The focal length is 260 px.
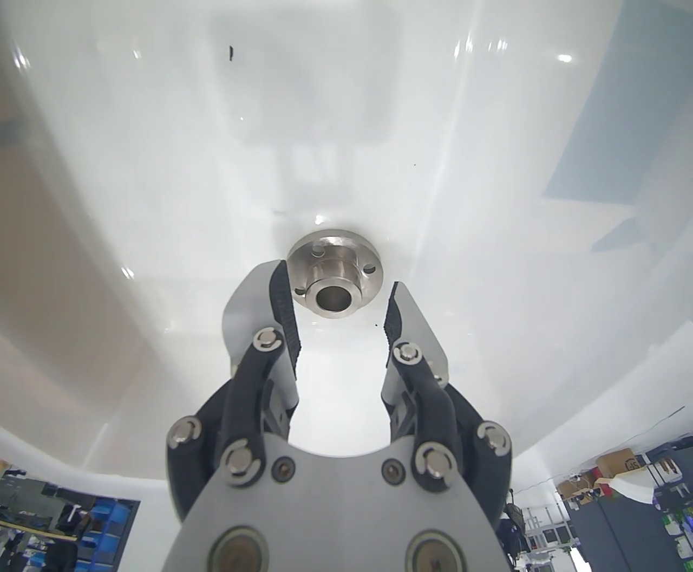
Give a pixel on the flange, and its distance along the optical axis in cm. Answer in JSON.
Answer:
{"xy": [324, 254], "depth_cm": 13.2}

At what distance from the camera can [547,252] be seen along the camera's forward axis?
151 millimetres

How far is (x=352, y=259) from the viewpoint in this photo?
0.134 metres

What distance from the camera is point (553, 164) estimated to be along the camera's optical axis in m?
0.116

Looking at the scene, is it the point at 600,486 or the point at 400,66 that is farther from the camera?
the point at 600,486

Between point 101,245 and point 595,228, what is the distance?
0.277 m

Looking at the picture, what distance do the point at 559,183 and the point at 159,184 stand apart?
19.2 centimetres

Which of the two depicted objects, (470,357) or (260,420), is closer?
(260,420)

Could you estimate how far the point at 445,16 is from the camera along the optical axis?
0.082 meters

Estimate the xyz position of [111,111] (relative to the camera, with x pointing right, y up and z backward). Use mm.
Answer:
(-91, 71, -96)

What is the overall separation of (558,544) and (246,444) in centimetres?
569.2

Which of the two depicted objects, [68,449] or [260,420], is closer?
[260,420]

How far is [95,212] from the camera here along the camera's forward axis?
0.122m

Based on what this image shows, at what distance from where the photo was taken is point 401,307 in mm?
111

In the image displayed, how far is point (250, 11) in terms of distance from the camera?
0.263 ft

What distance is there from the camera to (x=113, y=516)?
3.508 meters

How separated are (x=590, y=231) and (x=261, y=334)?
18.9cm

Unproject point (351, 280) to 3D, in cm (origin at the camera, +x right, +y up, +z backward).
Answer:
(0.7, 0.4, -13.0)
